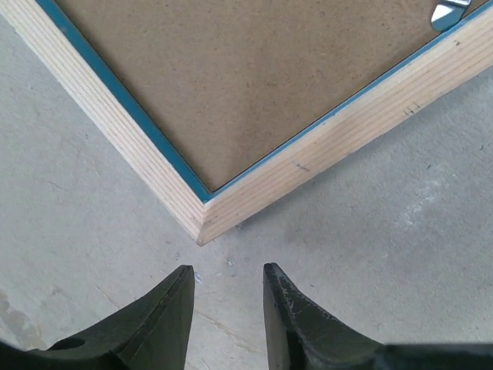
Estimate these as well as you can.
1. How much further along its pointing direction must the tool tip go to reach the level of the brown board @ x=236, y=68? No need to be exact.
about 4 centimeters
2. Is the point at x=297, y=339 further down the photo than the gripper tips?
yep
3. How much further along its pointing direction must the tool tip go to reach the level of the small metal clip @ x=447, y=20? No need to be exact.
about 3 centimeters
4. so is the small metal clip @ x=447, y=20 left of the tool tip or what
nope
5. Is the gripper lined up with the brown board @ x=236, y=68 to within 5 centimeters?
nope
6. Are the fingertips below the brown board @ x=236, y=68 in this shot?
yep
